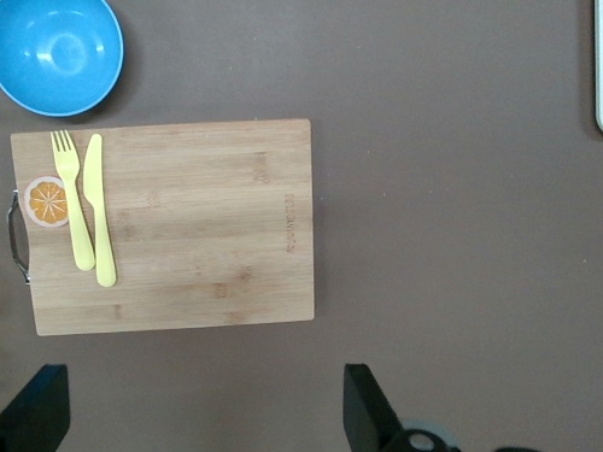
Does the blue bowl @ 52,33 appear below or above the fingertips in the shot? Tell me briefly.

The blue bowl @ 52,33 appears above the fingertips in the shot.

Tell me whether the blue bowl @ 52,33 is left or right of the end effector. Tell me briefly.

Left for the blue bowl.

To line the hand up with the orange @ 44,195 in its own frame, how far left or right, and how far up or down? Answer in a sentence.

Move the gripper 20cm to the left and 3cm up.

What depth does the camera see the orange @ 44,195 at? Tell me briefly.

Maybe 52cm.

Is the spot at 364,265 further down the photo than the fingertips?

No.

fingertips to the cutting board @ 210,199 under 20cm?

no

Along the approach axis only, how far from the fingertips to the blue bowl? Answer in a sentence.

That'd be 34cm.

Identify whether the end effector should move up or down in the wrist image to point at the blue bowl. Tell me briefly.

Up, as the camera sees it.

